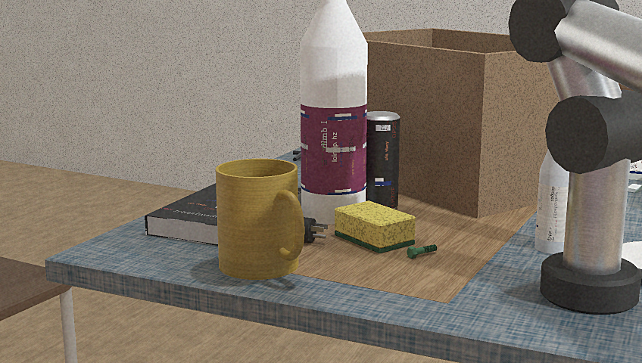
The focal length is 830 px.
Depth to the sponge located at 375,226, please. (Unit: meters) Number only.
0.981
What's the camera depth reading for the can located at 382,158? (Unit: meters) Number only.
1.124
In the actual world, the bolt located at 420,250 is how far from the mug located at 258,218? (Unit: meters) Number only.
0.206
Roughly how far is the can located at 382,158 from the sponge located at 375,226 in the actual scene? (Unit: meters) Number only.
0.167
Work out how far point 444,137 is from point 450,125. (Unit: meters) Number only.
0.021
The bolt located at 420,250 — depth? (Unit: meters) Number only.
0.970
